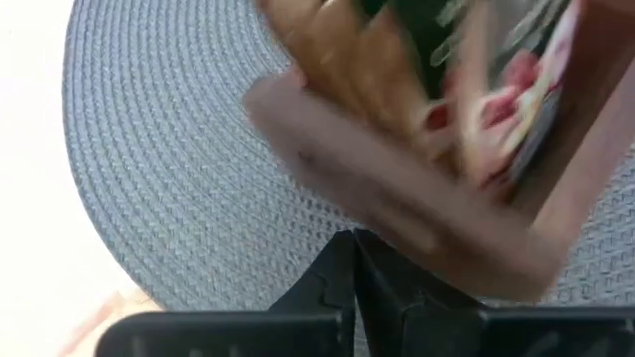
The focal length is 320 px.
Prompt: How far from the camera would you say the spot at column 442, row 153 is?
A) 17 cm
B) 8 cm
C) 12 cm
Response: B

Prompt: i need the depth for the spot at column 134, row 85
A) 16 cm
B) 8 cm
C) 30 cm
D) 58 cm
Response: A

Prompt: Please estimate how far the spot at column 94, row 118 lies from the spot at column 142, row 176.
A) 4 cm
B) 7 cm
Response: A

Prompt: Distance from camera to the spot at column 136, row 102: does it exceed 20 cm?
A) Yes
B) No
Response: B

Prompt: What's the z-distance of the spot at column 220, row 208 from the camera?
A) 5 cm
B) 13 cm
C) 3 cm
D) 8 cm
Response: B

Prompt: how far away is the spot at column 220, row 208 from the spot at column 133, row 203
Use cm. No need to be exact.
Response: 4 cm

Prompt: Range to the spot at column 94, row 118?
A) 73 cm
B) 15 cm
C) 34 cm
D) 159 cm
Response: B

